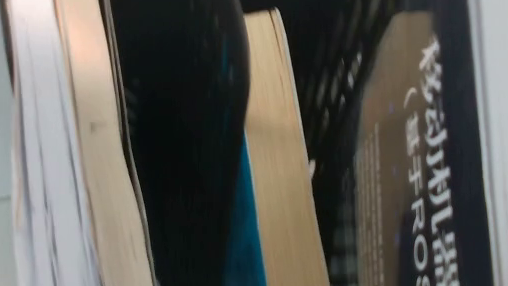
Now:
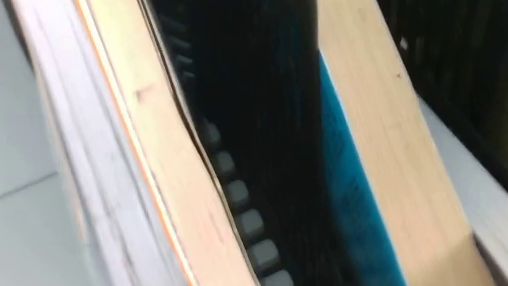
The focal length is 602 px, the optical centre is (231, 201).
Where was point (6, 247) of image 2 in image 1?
out of view
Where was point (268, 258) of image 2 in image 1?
out of view
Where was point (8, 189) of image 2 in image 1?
out of view
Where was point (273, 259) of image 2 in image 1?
out of view
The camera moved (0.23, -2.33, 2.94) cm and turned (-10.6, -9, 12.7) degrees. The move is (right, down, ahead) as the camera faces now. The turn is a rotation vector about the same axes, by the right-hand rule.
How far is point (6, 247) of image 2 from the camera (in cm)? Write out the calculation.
In image 1: out of view, so can't triangulate
Estimated depth ≈ 43.9 cm
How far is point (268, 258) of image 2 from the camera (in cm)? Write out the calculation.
In image 1: out of view, so can't triangulate
Estimated depth ≈ 42.5 cm
